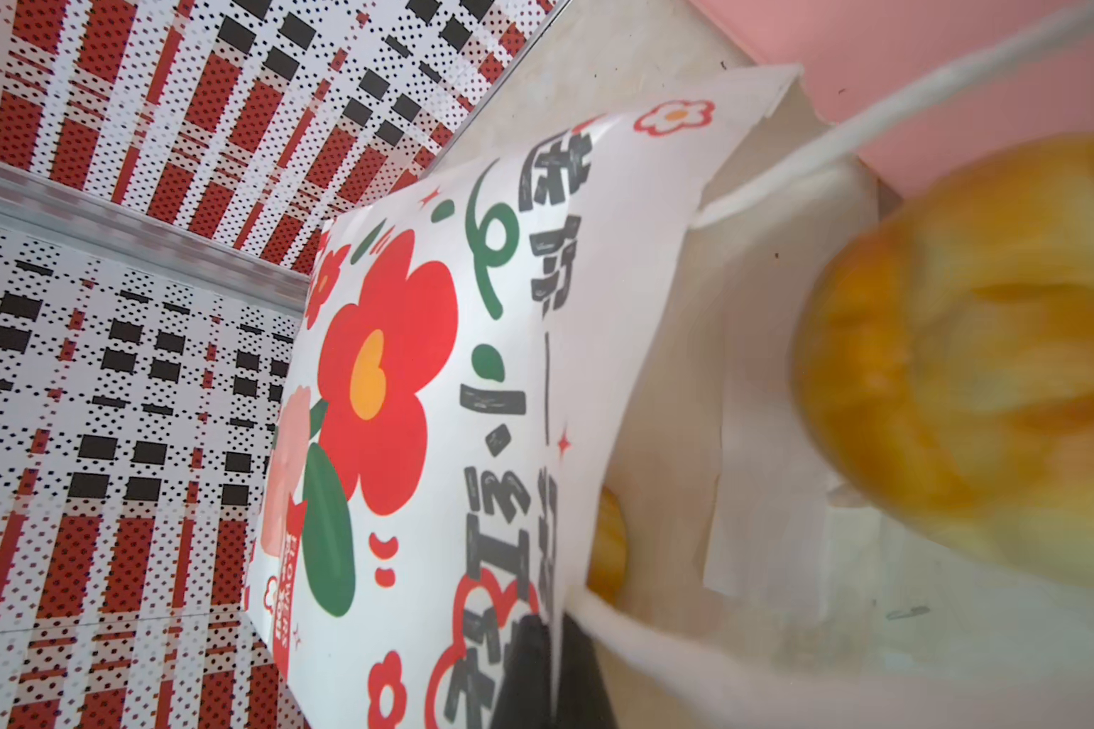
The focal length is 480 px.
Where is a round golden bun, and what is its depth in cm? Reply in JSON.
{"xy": [1012, 408], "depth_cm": 8.1}
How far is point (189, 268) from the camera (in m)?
0.493
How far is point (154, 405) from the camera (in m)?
0.433
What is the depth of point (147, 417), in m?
0.425
